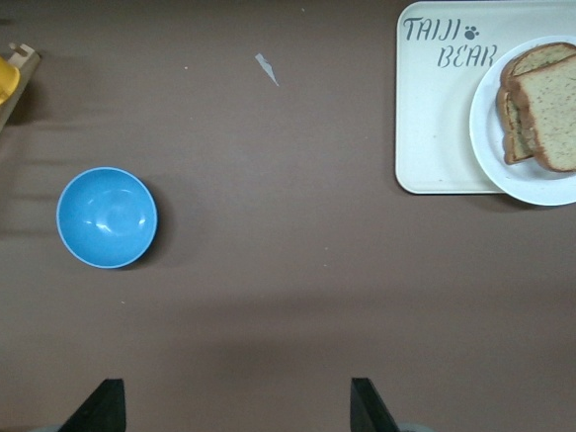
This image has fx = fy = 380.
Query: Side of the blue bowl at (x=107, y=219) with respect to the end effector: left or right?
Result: left
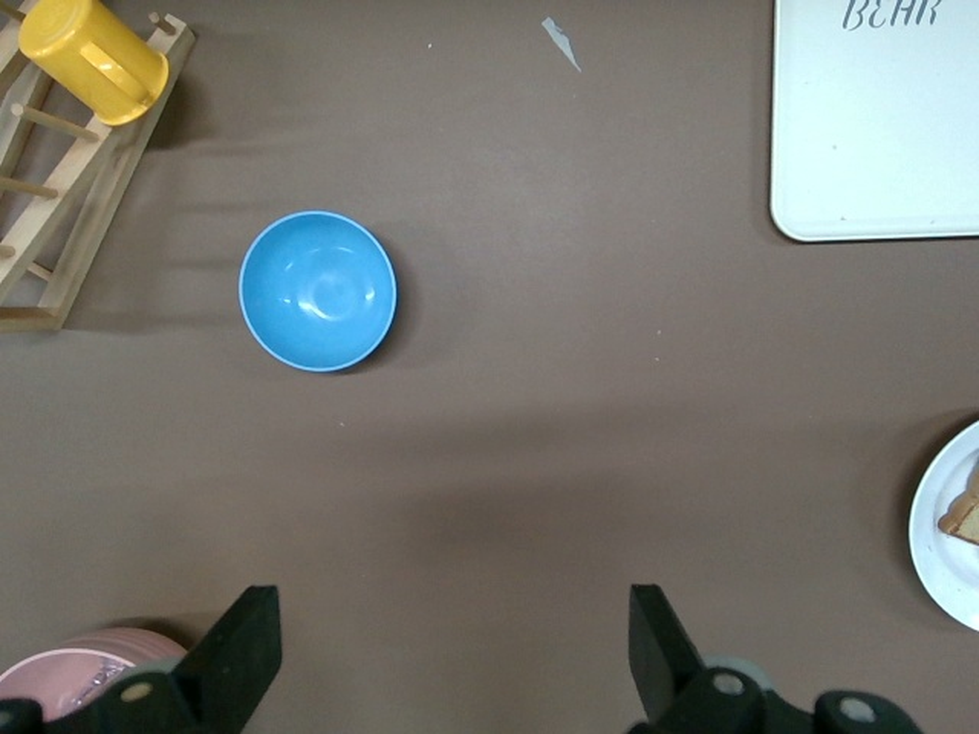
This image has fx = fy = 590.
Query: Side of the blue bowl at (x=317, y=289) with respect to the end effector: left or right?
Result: left
